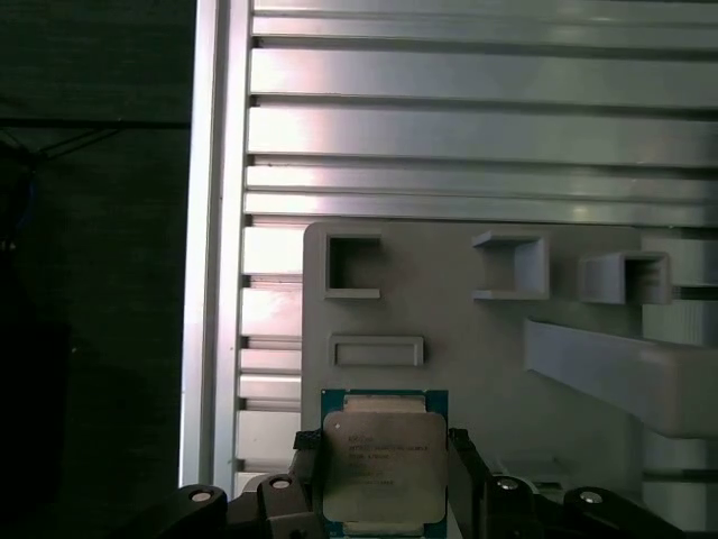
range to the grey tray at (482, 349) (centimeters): 28.2
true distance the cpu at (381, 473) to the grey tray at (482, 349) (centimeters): 15.0
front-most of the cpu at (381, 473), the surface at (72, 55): cpu at (381, 473)
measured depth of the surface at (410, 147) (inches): 11.5
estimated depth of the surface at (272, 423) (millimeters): 288
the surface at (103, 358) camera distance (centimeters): 112.6
